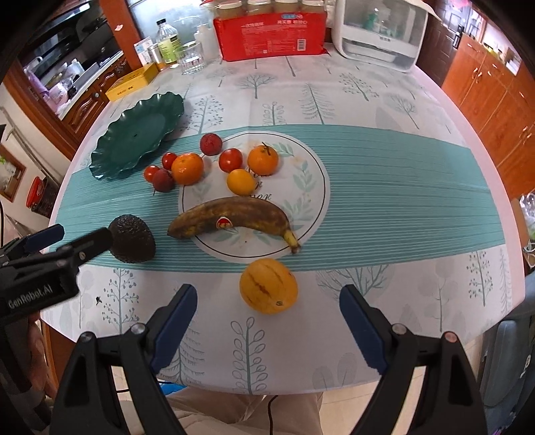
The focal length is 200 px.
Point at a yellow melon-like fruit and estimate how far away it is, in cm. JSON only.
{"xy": [268, 285], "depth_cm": 16.5}
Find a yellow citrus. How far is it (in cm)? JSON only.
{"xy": [240, 181], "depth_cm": 23.6}
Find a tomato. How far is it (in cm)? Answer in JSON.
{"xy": [231, 160], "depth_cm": 25.0}
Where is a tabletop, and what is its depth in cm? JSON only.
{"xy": [385, 100], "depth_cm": 31.6}
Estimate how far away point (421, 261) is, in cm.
20.7
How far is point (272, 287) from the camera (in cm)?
16.5
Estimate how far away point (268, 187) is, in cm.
25.8
